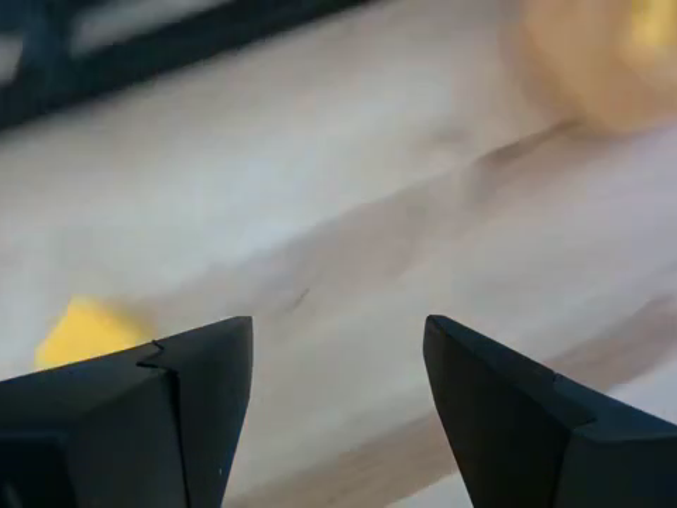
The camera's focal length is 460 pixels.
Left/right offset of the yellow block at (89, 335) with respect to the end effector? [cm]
left by 9.6
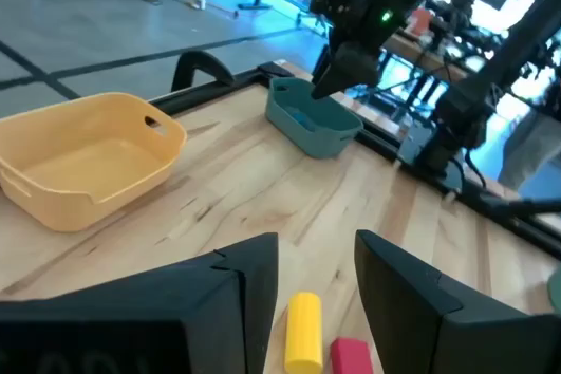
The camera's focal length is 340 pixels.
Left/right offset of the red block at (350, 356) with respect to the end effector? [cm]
right by 4.4
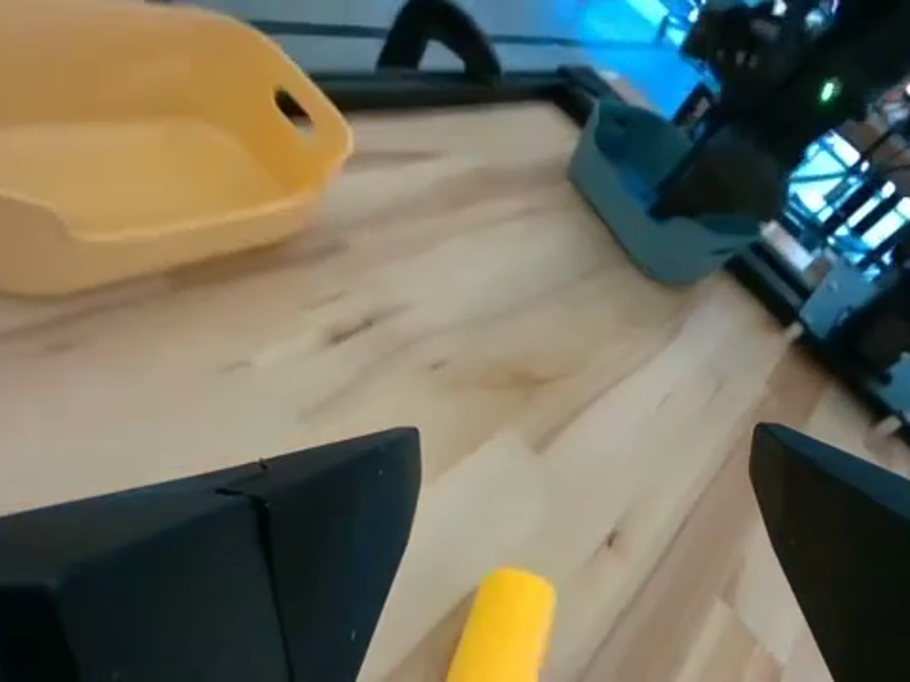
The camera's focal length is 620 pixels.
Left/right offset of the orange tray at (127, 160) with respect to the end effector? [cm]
left by 19.4
